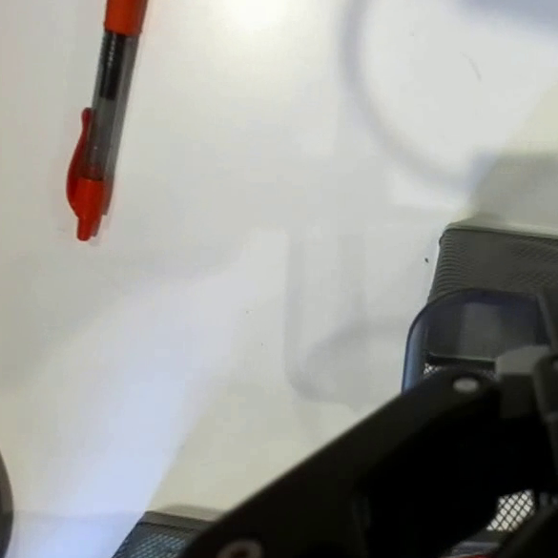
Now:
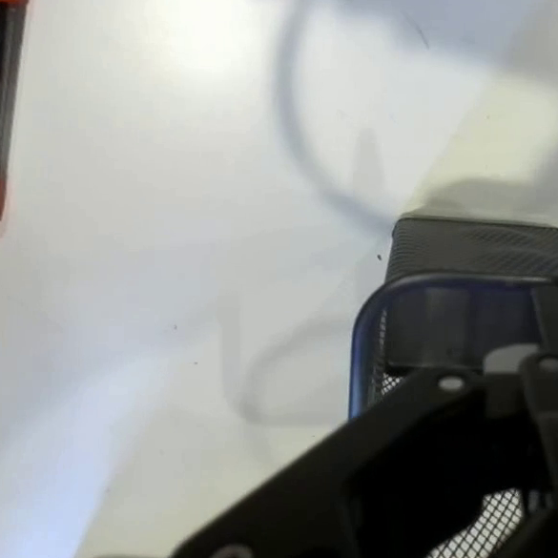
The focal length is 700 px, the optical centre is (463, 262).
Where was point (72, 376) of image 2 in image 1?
[157, 349]
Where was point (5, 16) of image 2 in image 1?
[123, 45]
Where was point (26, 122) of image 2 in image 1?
[132, 133]
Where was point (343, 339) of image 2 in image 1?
[392, 330]
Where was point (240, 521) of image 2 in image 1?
on the gripper
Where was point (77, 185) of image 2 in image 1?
[172, 187]
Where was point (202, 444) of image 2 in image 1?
[264, 415]
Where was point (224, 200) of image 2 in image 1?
[295, 205]
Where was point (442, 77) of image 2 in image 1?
[491, 106]
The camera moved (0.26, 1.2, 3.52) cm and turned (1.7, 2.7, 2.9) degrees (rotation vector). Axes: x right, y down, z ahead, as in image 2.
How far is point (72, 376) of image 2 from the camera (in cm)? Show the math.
Match in image 1: (157, 349)
Lens distortion: small
Corrected for the turn = (157, 349) rotated by (-1.7, -2.7, -2.9) degrees = (121, 389)
Shift in x = 121 - 72 = 49 px
Pixels from centre = 121 - 463 = -342 px
Depth = (focal length * move right - pixels from centre * move ahead) / shift = (700 * 0.26 - (-342) * 3.52) / 49 = (182 - (-1203.84)) / 49 = 1385.84 / 49 = 28.3 cm
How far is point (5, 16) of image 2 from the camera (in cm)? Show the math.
Match in image 1: (123, 45)
Lens distortion: small
Corrected for the turn = (123, 45) rotated by (-1.7, -2.7, -2.9) degrees = (74, 81)
Shift in x = 74 - 5 = 69 px
Pixels from centre = 74 - 463 = -389 px
Depth = (focal length * move right - pixels from centre * move ahead) / shift = (700 * 0.26 - (-389) * 3.52) / 69 = (182 - (-1369.28)) / 69 = 1551.28 / 69 = 22.5 cm
